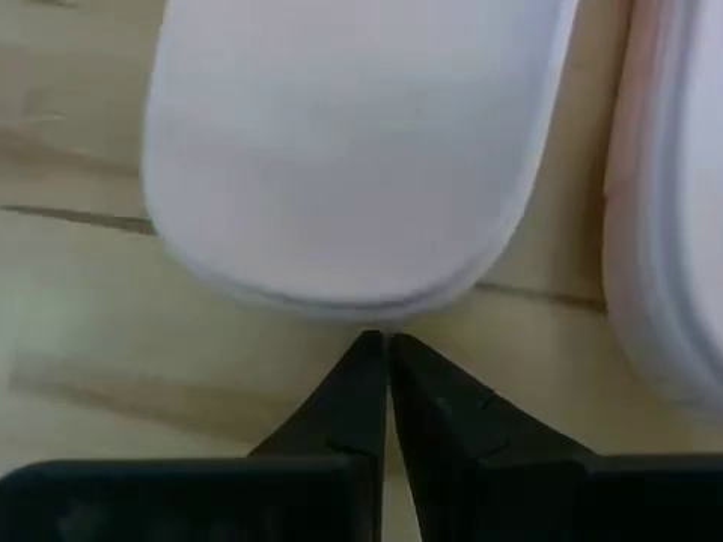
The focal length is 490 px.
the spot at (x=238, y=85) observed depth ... 12.1 cm
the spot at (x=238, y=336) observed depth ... 11.8 cm
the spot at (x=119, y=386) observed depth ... 12.0 cm
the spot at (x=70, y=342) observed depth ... 12.2 cm
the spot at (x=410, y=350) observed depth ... 9.5 cm
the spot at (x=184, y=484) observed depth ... 3.5 cm
